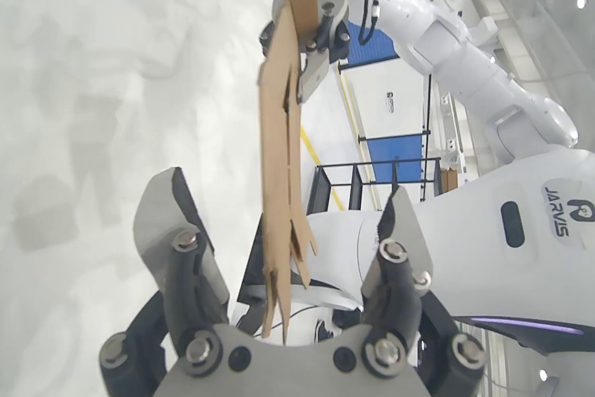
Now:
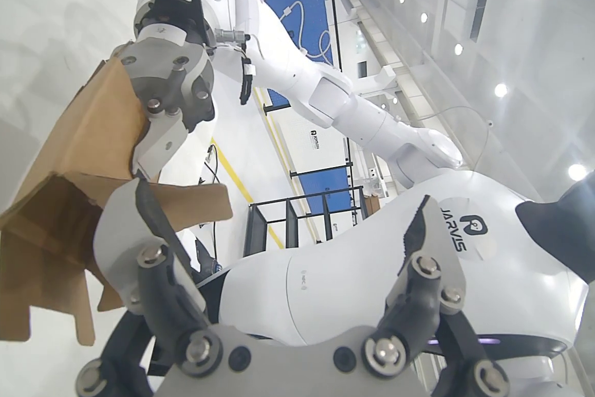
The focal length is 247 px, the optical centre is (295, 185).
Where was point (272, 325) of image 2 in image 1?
[341, 277]
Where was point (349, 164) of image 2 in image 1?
[426, 132]
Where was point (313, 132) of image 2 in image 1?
[390, 94]
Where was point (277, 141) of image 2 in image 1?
[349, 102]
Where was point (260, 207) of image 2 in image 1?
[326, 169]
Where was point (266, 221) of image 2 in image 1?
[330, 184]
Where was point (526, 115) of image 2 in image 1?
out of view
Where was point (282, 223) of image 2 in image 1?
[347, 188]
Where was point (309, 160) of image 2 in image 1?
[380, 125]
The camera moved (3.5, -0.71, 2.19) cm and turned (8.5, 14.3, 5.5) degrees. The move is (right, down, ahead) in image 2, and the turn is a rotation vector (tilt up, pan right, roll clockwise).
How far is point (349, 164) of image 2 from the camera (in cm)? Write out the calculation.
In image 1: (426, 132)
Lens distortion: small
Without the rotation = (426, 132) rotated by (-8.5, -14.3, -5.5) degrees = (350, 164)
Disparity in x = 350 − 349 = 1 px, too small to triangulate
Depth ≈ 411.7 cm
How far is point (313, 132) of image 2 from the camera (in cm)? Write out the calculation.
In image 1: (390, 94)
Lens distortion: small
Without the rotation = (390, 94) rotated by (-8.5, -14.3, -5.5) degrees = (315, 133)
Disparity in x = 315 − 313 = 2 px, too small to triangulate
Depth ≈ 376.5 cm
